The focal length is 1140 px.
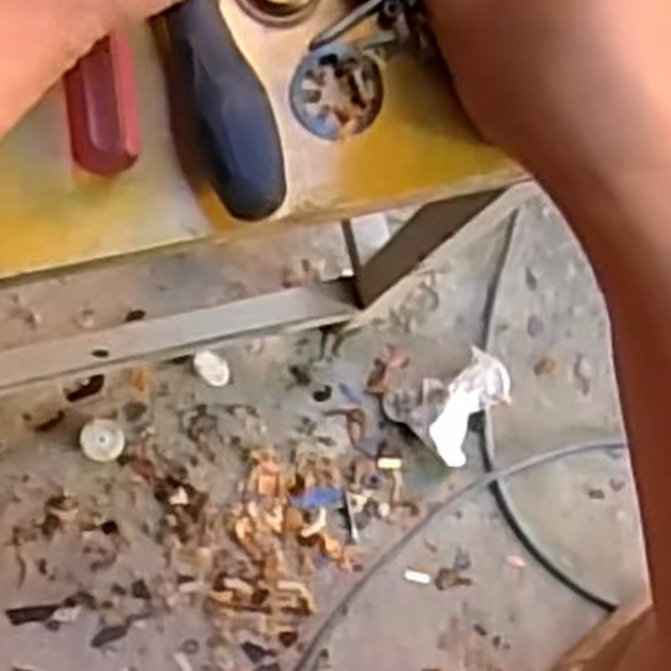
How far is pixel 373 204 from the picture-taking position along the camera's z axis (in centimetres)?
40.9

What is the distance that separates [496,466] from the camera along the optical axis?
33.06 inches

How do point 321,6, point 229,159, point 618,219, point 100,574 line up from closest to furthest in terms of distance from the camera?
point 618,219 → point 229,159 → point 321,6 → point 100,574

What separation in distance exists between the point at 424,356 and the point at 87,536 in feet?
0.916

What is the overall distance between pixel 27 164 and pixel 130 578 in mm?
452

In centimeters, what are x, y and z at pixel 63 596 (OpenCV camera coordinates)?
(-18.8, 18.0, 76.7)

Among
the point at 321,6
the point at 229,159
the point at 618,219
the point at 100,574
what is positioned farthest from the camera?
the point at 100,574

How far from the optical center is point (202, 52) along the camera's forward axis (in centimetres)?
38.0

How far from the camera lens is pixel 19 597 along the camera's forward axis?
0.763m

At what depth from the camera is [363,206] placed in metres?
0.408

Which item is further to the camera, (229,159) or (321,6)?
(321,6)

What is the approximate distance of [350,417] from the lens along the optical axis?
32.88 inches

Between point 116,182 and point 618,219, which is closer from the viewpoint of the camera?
point 618,219

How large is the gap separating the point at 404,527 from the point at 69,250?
1.607 ft

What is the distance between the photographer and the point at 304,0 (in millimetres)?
415

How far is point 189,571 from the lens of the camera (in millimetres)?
781

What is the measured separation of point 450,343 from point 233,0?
1.586 feet

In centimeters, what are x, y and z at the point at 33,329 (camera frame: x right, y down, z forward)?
(-21.6, -0.4, 80.4)

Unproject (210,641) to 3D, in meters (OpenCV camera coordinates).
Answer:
(-0.087, 0.212, 0.774)

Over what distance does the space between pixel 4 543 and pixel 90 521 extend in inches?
2.39

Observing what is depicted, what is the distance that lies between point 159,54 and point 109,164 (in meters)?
0.044

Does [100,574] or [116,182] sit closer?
[116,182]

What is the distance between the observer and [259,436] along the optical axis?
2.673 ft
